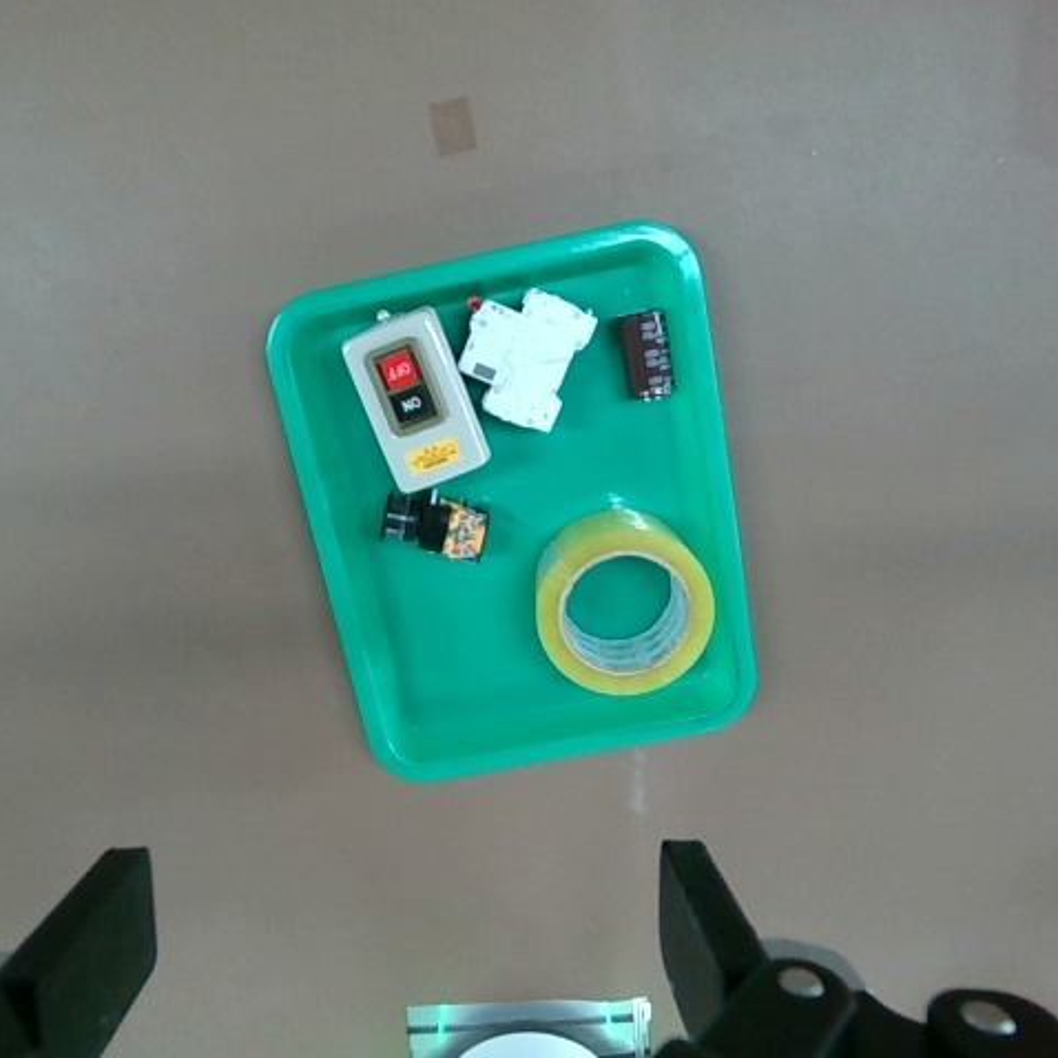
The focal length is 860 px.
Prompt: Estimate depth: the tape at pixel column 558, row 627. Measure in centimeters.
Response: Approximately 53.7 centimeters.

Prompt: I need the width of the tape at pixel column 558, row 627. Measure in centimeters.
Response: Approximately 11.0 centimeters.

